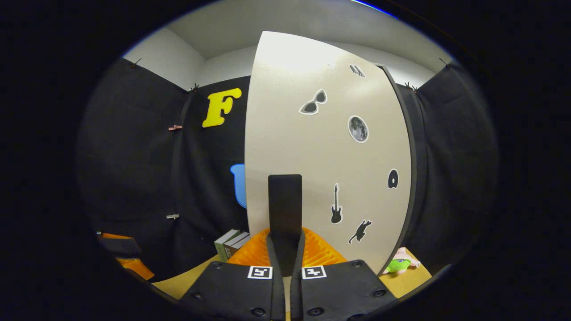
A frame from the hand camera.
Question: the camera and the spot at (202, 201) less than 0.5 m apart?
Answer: No.

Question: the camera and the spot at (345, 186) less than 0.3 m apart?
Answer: Yes.

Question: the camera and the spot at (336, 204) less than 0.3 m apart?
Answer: Yes.

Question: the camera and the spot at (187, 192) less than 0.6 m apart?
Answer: No.

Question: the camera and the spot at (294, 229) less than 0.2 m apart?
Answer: Yes.

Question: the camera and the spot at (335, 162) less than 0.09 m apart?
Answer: No.

